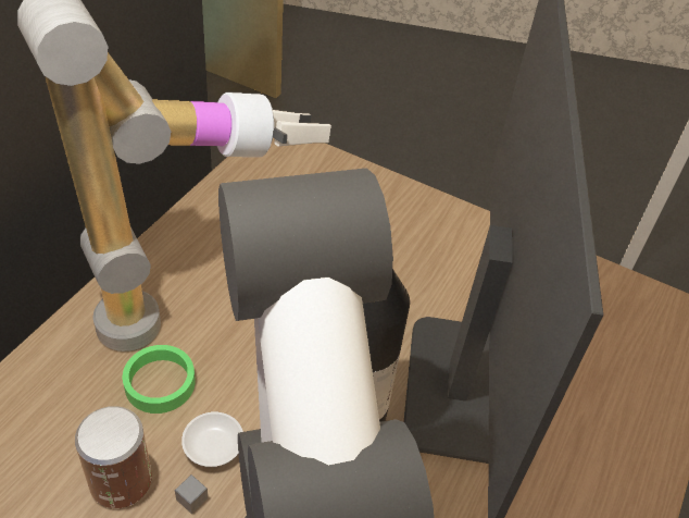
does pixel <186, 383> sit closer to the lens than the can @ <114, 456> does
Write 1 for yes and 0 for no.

0

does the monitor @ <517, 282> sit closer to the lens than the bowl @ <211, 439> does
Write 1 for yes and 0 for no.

1

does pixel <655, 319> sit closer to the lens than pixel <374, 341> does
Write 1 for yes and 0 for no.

0

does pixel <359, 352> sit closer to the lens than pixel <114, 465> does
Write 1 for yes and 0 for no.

1

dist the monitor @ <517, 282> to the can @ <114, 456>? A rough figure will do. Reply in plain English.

The monitor @ <517, 282> and the can @ <114, 456> are 470 mm apart.

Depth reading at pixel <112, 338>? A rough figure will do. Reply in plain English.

Pixel <112, 338> has a depth from the camera of 1057 mm.

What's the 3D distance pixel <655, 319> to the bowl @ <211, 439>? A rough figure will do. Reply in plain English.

distance from pixel <655, 319> to the bowl @ <211, 439> is roughly 681 mm

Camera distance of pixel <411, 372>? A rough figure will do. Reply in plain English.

Looking through the camera, pixel <411, 372> is about 1081 mm away.

